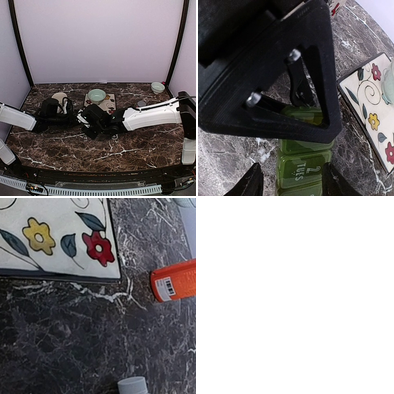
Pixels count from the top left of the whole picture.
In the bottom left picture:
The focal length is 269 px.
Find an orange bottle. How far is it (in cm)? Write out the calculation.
Pixel: (187, 278)
Edges: (182, 262), (192, 297)
Size in the image = sqrt((192 - 182)^2 + (297 - 262)^2) = 36 px
True size ≈ 5.2 cm
Distance = focal length * true size / size in the image = 269 * 5.2 / 36 = 38.9 cm
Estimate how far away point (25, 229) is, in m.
0.187
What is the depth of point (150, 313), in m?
0.374
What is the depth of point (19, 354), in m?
0.180
